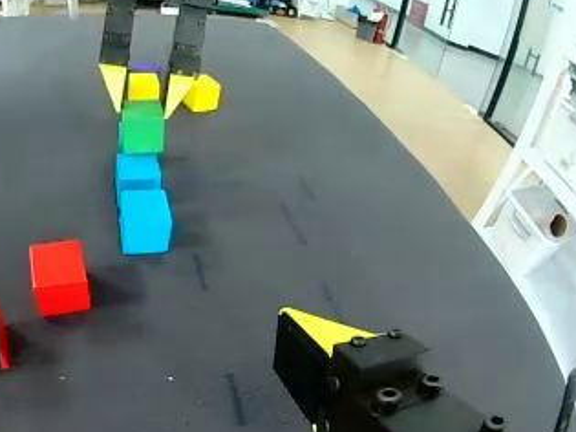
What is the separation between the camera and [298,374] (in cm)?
9.9

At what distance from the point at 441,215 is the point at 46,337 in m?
0.36

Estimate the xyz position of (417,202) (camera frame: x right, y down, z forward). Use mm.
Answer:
(136, -11, 383)

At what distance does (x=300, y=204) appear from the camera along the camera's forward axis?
32.6cm

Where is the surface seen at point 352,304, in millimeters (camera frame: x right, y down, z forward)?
(47, 60, 262)

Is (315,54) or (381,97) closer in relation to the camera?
(381,97)

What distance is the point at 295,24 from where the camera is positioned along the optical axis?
12.538 ft

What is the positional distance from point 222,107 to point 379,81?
2894 millimetres

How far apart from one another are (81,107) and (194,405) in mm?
317

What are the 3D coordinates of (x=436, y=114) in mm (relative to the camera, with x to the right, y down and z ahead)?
(1225, -737, 2855)

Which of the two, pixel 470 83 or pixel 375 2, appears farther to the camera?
pixel 375 2

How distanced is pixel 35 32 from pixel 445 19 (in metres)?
4.28

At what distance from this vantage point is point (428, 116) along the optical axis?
2.75 metres

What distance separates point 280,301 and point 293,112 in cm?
27.1

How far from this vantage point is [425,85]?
11.083ft

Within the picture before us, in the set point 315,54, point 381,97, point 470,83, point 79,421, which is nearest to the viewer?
point 79,421

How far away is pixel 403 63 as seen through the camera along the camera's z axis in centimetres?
373.0

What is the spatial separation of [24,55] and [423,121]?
8.703 feet

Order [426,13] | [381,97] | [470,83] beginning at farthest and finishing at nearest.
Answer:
[426,13]
[470,83]
[381,97]

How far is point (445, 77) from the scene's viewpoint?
379.3 cm

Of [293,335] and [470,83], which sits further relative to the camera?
[470,83]

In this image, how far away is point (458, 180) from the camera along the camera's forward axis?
84.69 inches

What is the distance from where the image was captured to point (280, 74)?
539 mm
